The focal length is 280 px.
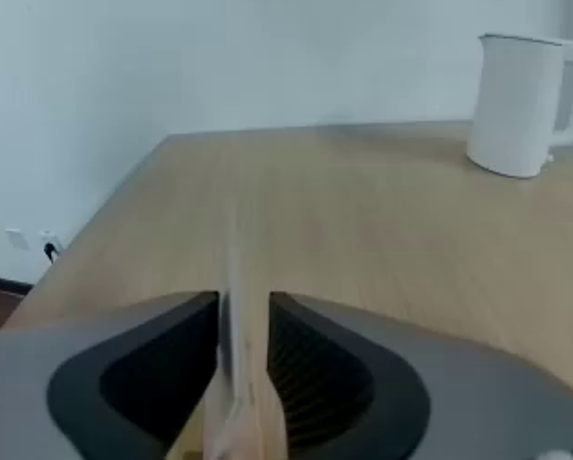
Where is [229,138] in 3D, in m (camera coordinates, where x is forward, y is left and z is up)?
(0.569, 0.122, 0.198)

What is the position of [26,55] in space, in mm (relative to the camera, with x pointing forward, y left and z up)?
(433, 680, 421)

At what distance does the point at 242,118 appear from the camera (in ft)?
1.949

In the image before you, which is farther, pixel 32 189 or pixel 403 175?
pixel 32 189

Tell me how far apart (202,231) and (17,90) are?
0.753m

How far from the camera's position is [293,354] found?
102 millimetres

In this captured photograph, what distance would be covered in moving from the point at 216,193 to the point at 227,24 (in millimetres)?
379

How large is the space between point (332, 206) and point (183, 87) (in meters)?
0.444

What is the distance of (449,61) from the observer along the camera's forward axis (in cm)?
54.1

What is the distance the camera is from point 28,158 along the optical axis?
2.008 ft

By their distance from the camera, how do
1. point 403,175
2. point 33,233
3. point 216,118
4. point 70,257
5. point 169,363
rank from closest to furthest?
point 169,363, point 70,257, point 403,175, point 216,118, point 33,233

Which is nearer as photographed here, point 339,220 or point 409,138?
point 339,220

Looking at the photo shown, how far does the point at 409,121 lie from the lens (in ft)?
2.030

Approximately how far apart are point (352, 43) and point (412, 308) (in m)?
0.536

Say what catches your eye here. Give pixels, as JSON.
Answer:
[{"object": "card", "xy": [237, 352]}]

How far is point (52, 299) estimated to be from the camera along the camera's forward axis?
23.2cm

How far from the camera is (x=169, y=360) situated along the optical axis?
0.084 m

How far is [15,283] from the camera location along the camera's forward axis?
98.0 centimetres
